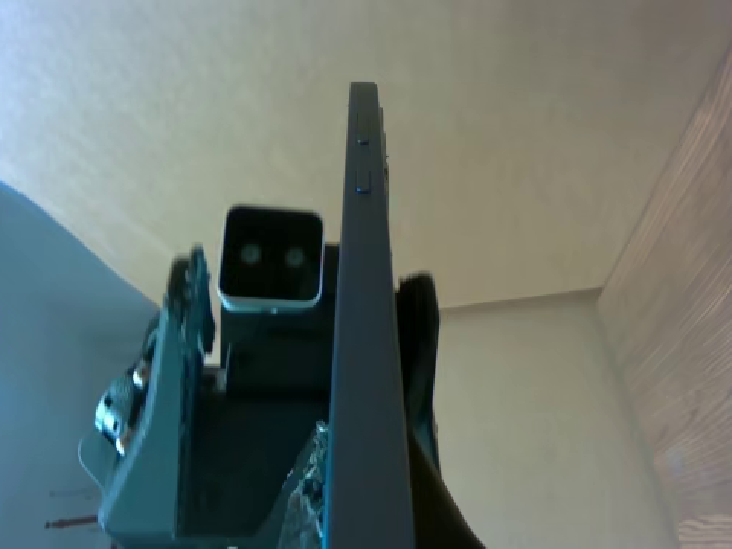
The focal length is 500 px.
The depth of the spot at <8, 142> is 486 millimeters.
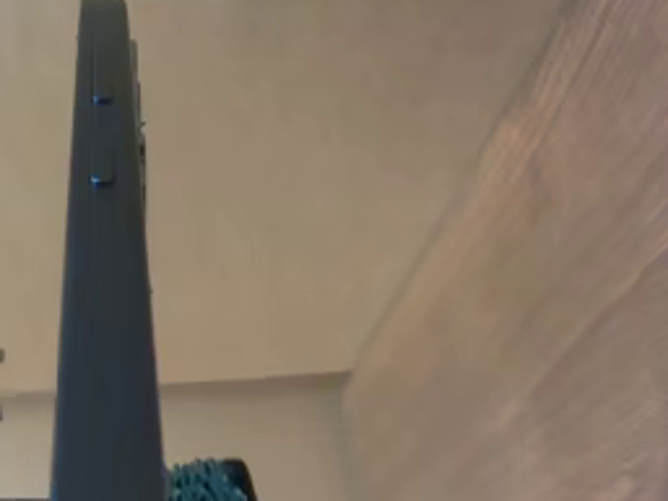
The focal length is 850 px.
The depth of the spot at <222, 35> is 512 millimeters.
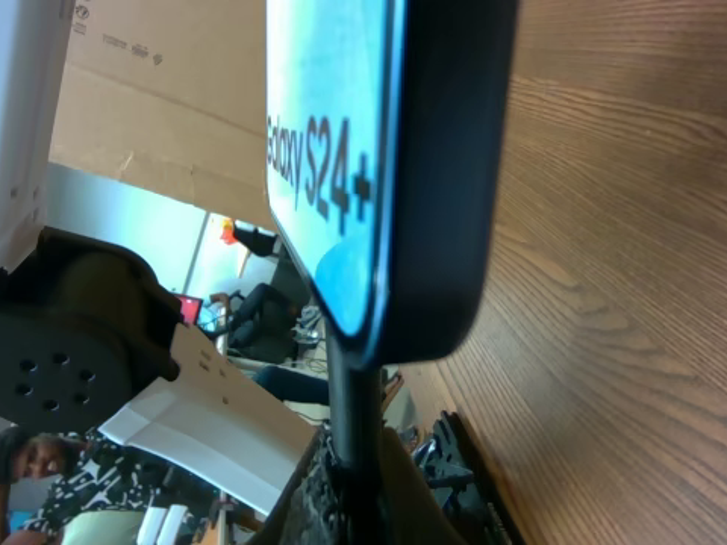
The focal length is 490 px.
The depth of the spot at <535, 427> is 439 millimeters.
